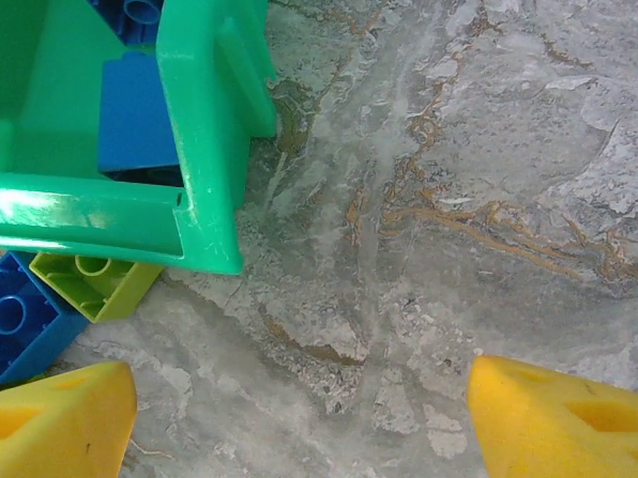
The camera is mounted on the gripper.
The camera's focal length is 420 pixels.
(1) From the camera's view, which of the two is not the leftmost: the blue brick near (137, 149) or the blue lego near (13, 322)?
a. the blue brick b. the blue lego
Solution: a.
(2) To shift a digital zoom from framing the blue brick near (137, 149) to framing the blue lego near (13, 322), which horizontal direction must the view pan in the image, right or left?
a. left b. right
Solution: a.
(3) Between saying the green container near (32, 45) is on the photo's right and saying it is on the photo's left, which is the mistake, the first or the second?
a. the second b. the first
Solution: b.
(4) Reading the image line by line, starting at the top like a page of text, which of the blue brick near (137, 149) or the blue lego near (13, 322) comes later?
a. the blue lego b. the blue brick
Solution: a.
